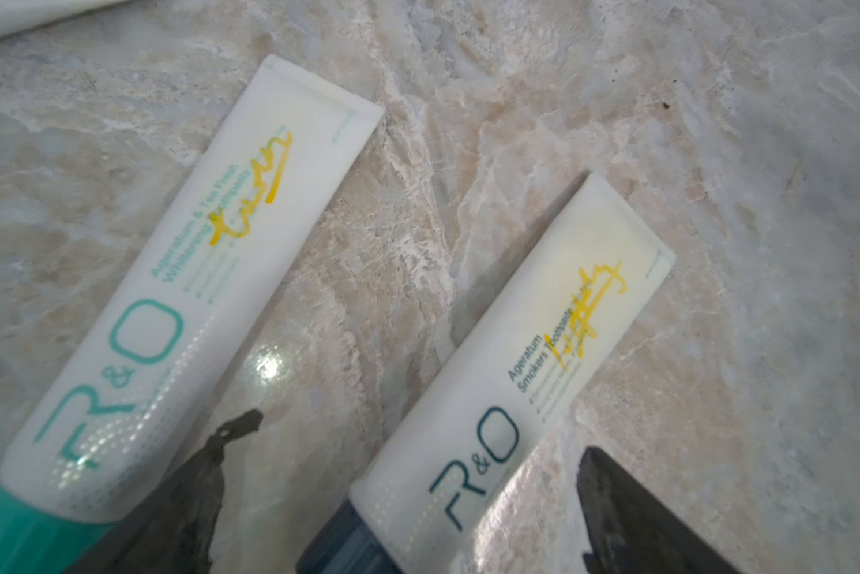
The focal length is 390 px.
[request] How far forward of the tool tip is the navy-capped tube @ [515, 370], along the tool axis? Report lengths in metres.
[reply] 0.027
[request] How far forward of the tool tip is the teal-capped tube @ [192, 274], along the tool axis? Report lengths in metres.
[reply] 0.026
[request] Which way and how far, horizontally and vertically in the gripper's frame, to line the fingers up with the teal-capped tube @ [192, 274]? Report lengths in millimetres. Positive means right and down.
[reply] -57, -33
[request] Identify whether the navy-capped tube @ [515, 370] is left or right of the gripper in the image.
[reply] right
